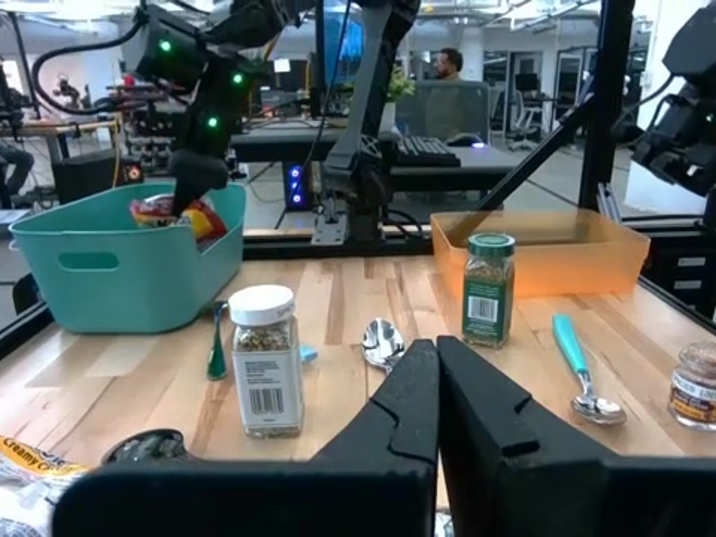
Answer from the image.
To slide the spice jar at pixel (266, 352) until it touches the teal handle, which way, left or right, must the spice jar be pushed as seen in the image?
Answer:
Right.
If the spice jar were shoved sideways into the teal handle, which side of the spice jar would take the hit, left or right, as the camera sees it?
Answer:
Right.
